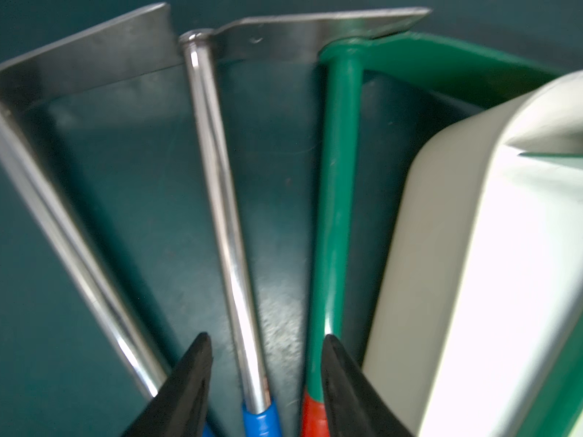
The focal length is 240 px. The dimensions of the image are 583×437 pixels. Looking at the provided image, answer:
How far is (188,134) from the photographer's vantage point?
0.167 m

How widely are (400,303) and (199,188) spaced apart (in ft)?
0.503

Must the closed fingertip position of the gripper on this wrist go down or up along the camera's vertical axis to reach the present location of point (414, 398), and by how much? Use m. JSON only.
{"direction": "down", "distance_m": 0.041}

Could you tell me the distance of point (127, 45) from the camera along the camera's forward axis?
124 mm

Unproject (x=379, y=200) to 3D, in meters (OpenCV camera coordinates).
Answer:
(0.066, -0.013, 0.195)

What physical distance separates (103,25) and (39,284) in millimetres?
170

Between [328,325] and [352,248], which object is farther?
[352,248]

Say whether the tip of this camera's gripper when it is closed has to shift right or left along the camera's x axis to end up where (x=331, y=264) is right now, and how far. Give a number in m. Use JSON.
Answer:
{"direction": "right", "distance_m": 0.036}

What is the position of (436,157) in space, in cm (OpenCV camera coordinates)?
(8.8, -3.5, 16.0)

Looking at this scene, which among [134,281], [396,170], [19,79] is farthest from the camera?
[396,170]

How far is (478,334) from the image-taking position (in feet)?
0.708

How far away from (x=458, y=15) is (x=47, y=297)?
0.357 meters

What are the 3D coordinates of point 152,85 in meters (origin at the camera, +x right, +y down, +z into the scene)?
(-0.097, -0.087, 0.159)

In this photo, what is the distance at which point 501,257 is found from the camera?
21.1 cm

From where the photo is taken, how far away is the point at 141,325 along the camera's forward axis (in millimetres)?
164

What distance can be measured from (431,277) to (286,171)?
0.109 m

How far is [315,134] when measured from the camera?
18.2 cm

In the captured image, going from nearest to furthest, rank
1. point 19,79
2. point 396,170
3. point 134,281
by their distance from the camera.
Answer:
point 19,79 < point 134,281 < point 396,170

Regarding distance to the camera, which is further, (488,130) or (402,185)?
(402,185)

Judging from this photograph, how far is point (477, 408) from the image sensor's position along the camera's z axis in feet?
0.737

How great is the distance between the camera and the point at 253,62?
0.169m

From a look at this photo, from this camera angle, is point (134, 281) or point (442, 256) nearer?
point (442, 256)

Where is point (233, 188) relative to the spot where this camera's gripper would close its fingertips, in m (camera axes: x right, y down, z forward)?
(-0.028, -0.067, 0.061)

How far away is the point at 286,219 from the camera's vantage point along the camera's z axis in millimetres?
185

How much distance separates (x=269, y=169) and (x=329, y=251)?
69mm

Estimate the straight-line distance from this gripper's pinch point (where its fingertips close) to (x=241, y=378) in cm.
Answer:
10.0

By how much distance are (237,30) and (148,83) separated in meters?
0.075
